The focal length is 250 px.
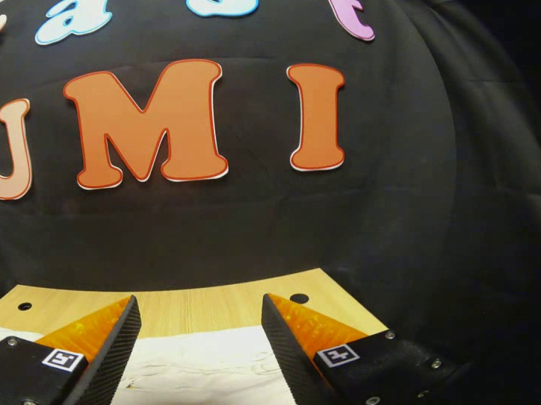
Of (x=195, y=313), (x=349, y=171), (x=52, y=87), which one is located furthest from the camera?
(x=349, y=171)

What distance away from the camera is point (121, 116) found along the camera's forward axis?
1.307ft

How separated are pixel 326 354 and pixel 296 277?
2.328ft

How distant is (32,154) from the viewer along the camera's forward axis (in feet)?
1.11

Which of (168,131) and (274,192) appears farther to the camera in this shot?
(274,192)

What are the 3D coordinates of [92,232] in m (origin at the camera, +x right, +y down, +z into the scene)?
(-0.428, 0.090, 0.464)

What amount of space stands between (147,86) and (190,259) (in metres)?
0.50

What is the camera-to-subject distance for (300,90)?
54.1 cm

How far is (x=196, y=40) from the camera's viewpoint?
410 mm

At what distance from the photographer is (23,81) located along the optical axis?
264mm

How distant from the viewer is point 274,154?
574 mm

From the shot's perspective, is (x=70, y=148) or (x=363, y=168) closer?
(x=70, y=148)

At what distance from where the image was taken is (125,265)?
53.1 cm

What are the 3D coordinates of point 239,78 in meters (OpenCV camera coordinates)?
(-0.051, -0.318, 0.478)

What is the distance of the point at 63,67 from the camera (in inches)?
11.92

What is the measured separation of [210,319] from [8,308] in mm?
638

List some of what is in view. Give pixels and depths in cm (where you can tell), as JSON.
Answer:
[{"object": "wooden table", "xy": [193, 309], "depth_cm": 54.8}, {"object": "trousers", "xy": [201, 384]}]

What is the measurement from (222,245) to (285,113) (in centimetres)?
41.2
